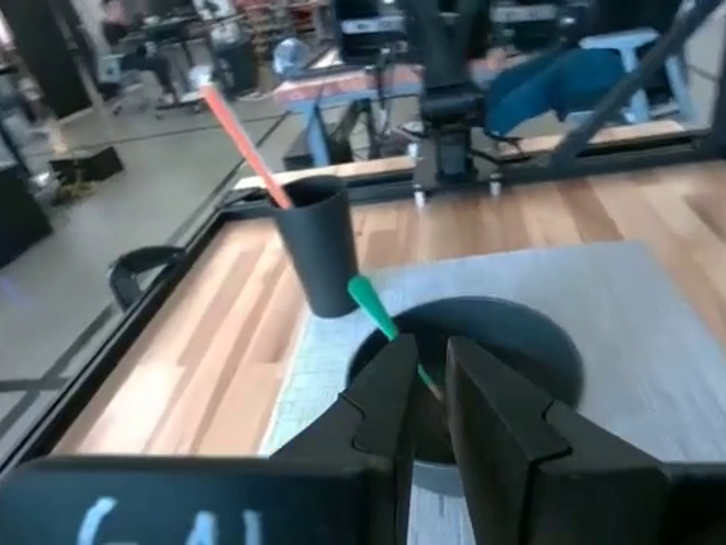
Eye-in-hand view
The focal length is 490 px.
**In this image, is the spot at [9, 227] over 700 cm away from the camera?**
no

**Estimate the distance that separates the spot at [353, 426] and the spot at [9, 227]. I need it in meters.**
4.115

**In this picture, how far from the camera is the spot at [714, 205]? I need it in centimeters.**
55.2

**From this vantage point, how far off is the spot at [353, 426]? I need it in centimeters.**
6.5

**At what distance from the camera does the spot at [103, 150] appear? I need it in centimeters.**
458.3

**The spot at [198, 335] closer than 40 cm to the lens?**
no

